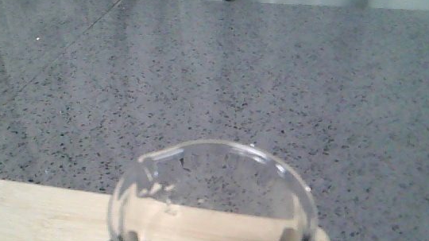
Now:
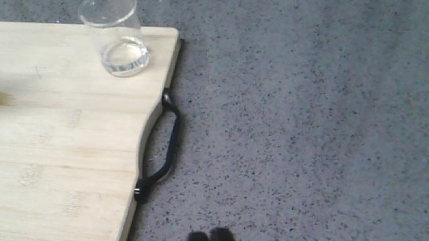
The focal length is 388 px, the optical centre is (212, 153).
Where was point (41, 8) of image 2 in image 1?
[22, 139]
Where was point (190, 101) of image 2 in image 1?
out of view
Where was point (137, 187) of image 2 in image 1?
out of view
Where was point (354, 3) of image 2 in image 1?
out of view
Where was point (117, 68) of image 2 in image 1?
out of view
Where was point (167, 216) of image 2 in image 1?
out of view
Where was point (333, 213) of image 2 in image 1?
out of view
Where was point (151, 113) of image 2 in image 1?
out of view
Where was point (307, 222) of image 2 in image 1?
out of view
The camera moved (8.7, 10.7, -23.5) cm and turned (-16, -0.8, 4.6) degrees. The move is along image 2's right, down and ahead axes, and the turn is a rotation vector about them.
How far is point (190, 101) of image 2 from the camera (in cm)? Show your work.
Match in image 1: out of view, so can't triangulate
Depth ≈ 36.4 cm
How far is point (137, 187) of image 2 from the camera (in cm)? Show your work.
Match in image 1: out of view, so can't triangulate
Depth ≈ 29.6 cm
